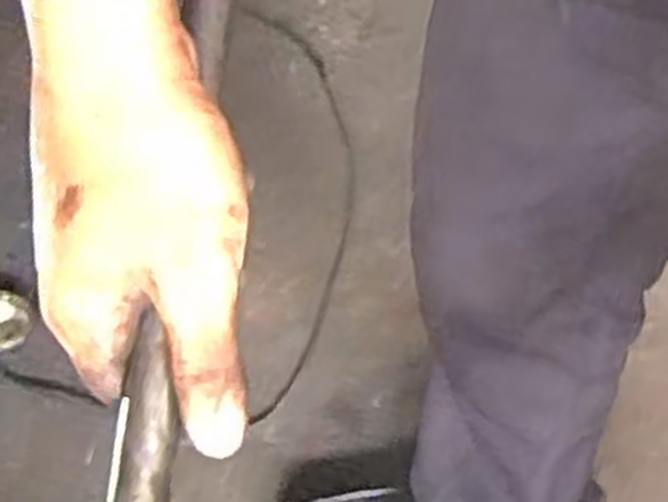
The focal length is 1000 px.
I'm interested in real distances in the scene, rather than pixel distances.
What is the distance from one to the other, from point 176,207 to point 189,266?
0.019 m

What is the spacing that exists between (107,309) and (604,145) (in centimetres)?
36.7

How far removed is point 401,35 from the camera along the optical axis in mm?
1635

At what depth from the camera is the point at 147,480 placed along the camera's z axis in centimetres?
34.5

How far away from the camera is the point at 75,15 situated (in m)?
0.313

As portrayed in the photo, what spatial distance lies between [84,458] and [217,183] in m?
0.778

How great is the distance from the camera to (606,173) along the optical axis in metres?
0.620

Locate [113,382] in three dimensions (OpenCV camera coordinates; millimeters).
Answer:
(-80, 48, 358)

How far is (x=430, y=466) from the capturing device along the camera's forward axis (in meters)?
0.873

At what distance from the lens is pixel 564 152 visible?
2.019 feet

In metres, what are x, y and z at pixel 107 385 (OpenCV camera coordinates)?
(-0.082, 0.049, 0.358)

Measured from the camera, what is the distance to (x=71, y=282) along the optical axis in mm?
336

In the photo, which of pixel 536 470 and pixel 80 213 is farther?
pixel 536 470

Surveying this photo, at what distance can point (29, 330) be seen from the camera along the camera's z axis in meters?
1.125

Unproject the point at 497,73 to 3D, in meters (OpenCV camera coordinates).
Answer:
(0.093, -0.100, 0.587)

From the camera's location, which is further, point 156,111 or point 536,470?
point 536,470

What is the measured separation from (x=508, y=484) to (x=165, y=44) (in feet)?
1.923

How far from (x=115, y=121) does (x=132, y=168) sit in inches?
0.60

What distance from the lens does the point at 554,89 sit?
0.586m

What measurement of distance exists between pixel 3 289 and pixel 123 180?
2.946ft
